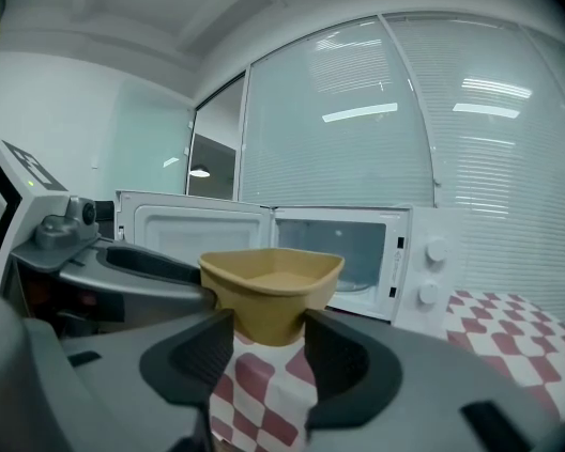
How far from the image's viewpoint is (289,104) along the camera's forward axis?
2.820 ft

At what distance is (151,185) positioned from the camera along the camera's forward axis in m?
1.249

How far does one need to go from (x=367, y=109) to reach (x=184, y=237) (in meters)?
0.896

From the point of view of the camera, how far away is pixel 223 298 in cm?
10.6

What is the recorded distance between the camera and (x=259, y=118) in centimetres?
98.4

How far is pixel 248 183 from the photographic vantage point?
1019 millimetres

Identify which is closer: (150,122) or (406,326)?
(406,326)

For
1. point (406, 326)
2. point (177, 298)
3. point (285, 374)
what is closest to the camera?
point (177, 298)

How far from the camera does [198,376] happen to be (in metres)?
0.058

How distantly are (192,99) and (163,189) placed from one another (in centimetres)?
118.6

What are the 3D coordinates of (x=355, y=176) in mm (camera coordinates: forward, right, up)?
(679, 325, 218)

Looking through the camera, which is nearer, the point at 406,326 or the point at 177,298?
the point at 177,298

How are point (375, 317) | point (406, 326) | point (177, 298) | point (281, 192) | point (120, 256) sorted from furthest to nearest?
point (281, 192) → point (375, 317) → point (406, 326) → point (120, 256) → point (177, 298)

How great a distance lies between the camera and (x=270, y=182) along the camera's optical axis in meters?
0.927

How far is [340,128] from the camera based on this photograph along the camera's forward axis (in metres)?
0.707

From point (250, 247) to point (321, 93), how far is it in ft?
2.981

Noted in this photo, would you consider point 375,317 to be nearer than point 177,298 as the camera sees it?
No

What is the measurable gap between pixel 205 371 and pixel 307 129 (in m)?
0.964

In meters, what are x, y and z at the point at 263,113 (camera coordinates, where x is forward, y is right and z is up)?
(0.965, -0.114, 0.756)

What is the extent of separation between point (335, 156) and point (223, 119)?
1.372m

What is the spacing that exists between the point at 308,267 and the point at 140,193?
27.4 cm

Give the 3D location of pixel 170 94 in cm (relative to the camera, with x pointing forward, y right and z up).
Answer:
(128.2, -120.9, 149.9)

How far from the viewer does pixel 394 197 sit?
596mm
